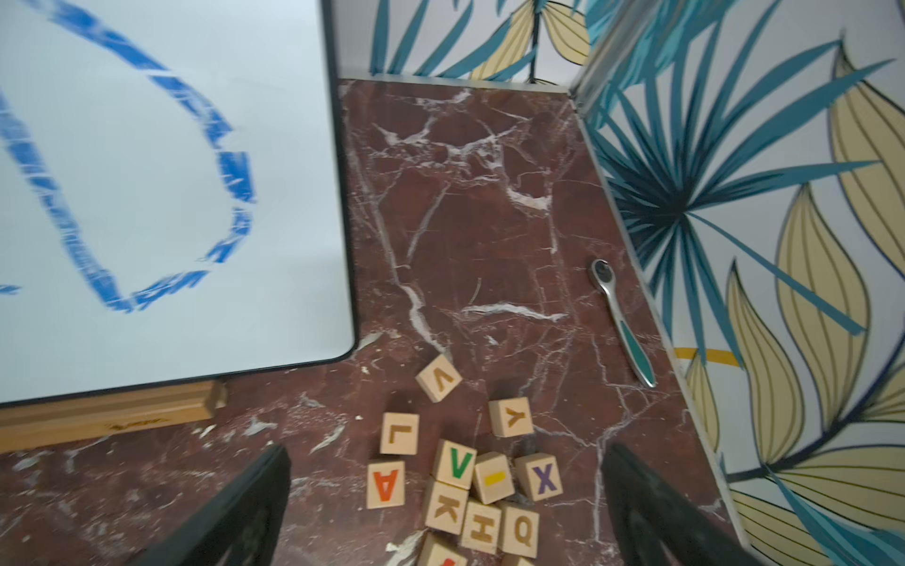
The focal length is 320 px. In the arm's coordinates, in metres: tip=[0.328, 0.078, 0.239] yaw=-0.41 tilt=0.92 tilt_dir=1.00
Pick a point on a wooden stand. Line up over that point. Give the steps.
Wooden stand: pixel (89, 417)
Where the gripper would land: (398, 446)
Error right in the picture: about -0.208 m
Error up in the picture: about 0.015 m
Picture right, in the arm's axes = (cos(yaw), sin(yaw)) = (cos(-0.41), sin(-0.41)) = (0.917, -0.399)
Picture up, in the arm's axes = (-sin(yaw), cos(yaw)) = (0.399, 0.917)
Move = error right * picture right + error up * picture up = -0.208 * (0.917, -0.399) + 0.015 * (0.399, 0.917) = (-0.185, 0.097) m
Goal = tip + move = (0.328, 0.078) + (-0.185, 0.097) = (0.143, 0.175) m
Length of the move = sqrt((-0.185)^2 + 0.097^2) = 0.209 m
Lined up to begin with (within 0.02 m)? 0.209 >= 0.02, so no
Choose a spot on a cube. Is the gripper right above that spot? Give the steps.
Cube: pixel (491, 480)
Where the gripper would land: (398, 446)
Error right in the picture: about 0.082 m
Error up in the picture: about -0.025 m
Picture right, in the arm's axes = (cos(yaw), sin(yaw)) = (cos(-0.41), sin(-0.41)) = (0.917, -0.399)
Picture up, in the arm's axes = (-sin(yaw), cos(yaw)) = (0.399, 0.917)
Move = error right * picture right + error up * picture up = 0.082 * (0.917, -0.399) + (-0.025) * (0.399, 0.917) = (0.065, -0.056) m
Goal = tip + move = (0.328, 0.078) + (0.065, -0.056) = (0.393, 0.022) m
Length of the move = sqrt(0.065^2 + (-0.056)^2) = 0.086 m
Lined up (within 0.02 m)? 0.086 >= 0.02, so no
